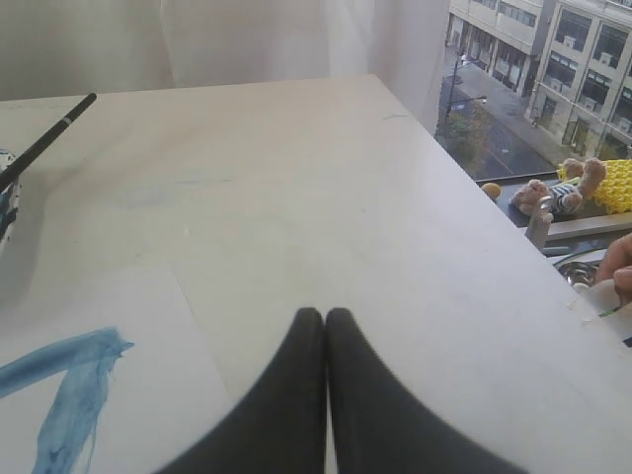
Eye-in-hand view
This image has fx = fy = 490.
1. Compare the depth of point (204, 364) and point (513, 297); which is closer to the camera?
Point (204, 364) sits closer.
2. Determine whether point (56, 132) or point (59, 382) is closer to the camera.
Point (59, 382) is closer to the camera.
3. Point (110, 454) and point (285, 130): which is further from the camera?
It would be point (285, 130).
4. what is distance of point (128, 369) to the camera
It's roughly 29.6 cm from the lens.
